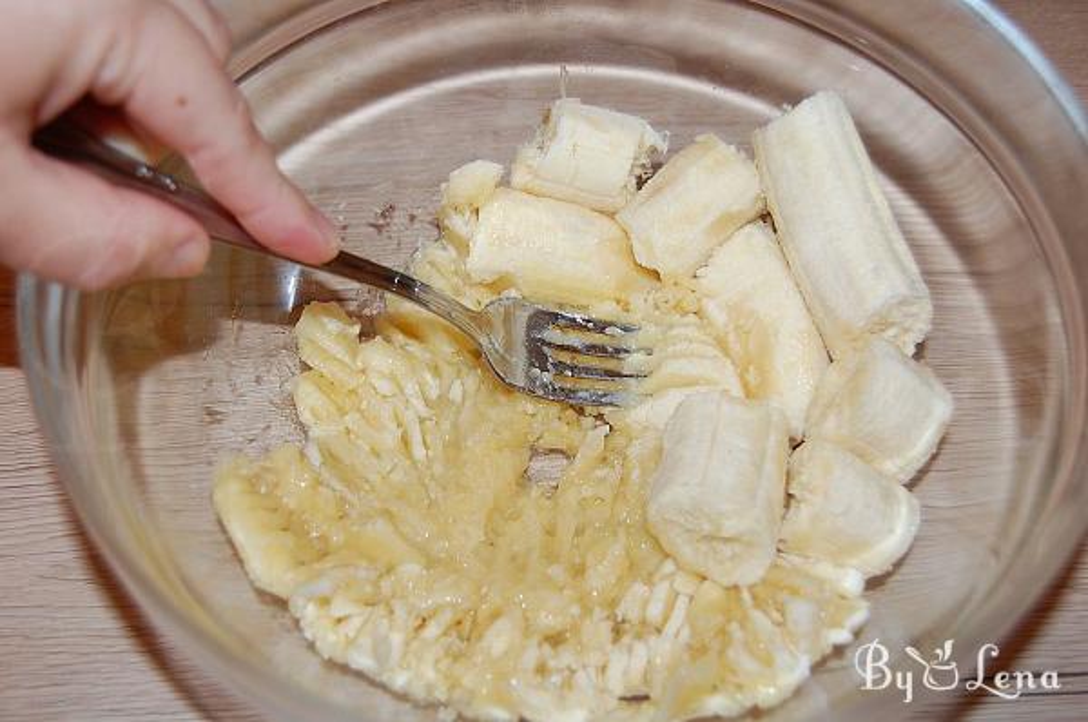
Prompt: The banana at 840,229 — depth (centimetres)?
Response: 45.7 centimetres

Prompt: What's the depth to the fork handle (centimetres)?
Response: 39.5 centimetres

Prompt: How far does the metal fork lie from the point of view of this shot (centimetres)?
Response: 46.5 centimetres

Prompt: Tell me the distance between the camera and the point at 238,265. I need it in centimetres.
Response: 47.5 centimetres

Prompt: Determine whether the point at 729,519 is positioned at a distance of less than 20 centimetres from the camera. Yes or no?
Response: no

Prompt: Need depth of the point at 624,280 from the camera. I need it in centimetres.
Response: 48.3 centimetres

